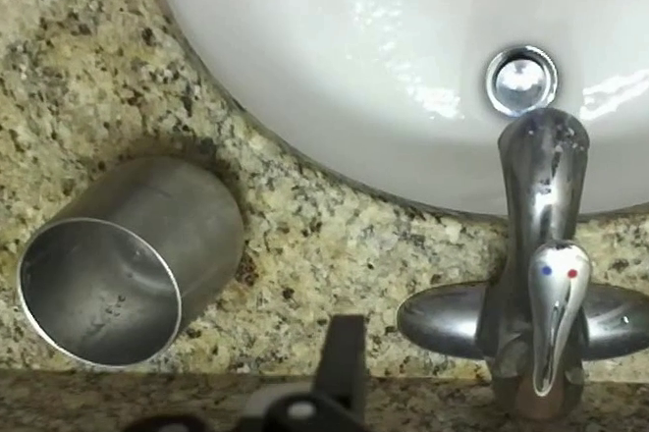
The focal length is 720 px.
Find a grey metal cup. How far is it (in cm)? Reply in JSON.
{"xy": [131, 259], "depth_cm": 39.5}
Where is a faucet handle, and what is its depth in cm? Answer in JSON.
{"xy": [558, 279], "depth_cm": 31.5}
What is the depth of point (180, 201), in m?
0.362
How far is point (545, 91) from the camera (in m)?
0.404
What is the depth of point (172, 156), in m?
0.423
